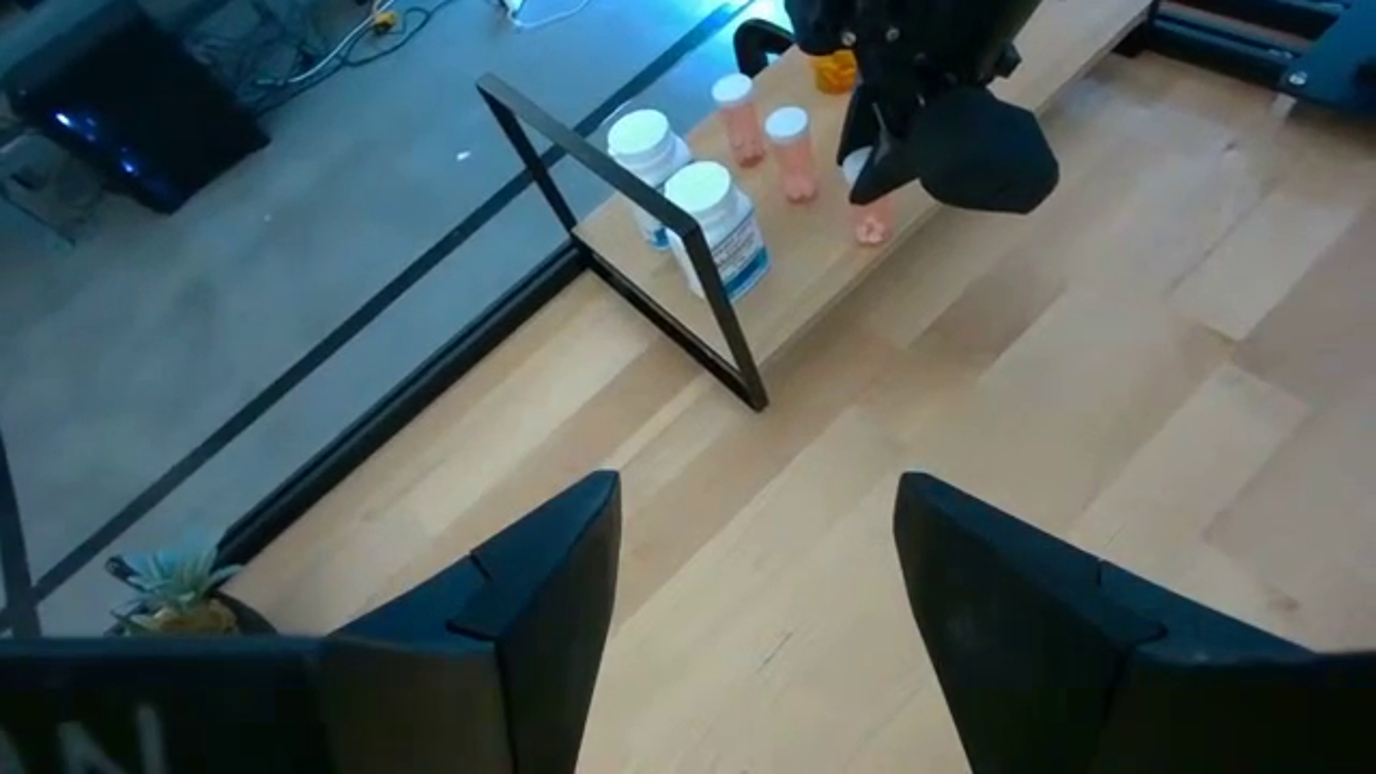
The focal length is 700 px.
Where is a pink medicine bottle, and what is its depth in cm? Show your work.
Pixel: (734, 89)
Endpoints: (729, 77), (748, 165)
Apparent size = √((748 - 729)² + (165 - 77)²) = 90 px
Physical size ≈ 6.3 cm
Depth = focal length × physical size / apparent size = 700 × 6.3 / 90 = 49.0 cm
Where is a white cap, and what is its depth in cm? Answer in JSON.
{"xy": [785, 125], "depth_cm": 43.0}
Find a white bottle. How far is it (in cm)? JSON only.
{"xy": [699, 190], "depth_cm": 39.3}
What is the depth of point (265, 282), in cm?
210.1
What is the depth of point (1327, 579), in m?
0.334
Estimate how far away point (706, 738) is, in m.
0.375
